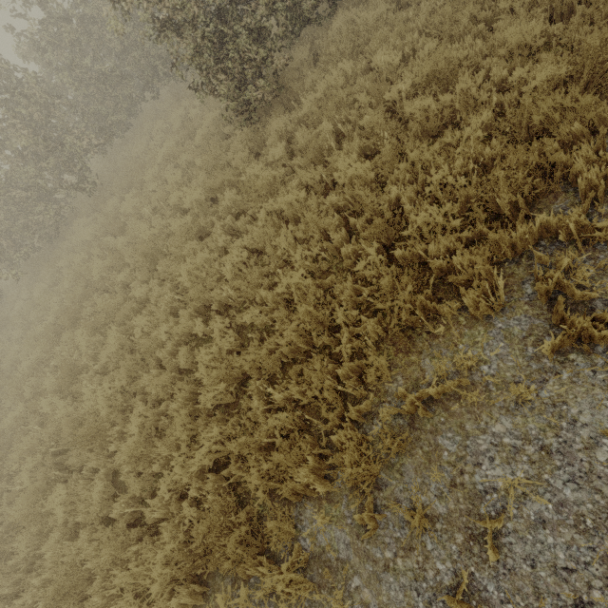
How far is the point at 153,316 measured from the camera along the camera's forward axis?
6.61 m

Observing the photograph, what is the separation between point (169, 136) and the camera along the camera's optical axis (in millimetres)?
11484

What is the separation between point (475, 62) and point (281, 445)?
6.75 m

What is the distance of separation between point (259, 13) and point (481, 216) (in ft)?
22.8

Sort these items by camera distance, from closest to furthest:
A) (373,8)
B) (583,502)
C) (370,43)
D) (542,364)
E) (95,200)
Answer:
(583,502) → (542,364) → (370,43) → (373,8) → (95,200)

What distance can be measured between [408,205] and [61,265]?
1216cm

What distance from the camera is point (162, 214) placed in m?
9.57

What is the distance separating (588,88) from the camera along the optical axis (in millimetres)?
3949

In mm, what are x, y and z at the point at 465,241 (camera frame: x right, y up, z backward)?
(2118, 814, -3975)

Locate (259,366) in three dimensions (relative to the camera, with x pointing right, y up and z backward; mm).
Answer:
(-668, -941, -4598)

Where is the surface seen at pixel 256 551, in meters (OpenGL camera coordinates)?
(-0.55, -2.83, -3.47)

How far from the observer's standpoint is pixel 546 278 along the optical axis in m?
3.07

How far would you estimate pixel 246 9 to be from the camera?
22.7 ft

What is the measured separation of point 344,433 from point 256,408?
1.53 meters

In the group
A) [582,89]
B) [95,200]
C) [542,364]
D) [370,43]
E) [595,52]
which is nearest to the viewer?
[542,364]

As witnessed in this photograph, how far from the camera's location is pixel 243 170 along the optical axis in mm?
7160

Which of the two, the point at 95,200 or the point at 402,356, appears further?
the point at 95,200

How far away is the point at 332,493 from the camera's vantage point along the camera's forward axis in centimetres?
341

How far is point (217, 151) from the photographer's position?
7.89 m

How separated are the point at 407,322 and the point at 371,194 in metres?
2.14

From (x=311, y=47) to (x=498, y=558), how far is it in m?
11.4

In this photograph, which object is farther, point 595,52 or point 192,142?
point 192,142

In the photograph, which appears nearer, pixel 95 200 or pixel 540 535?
pixel 540 535
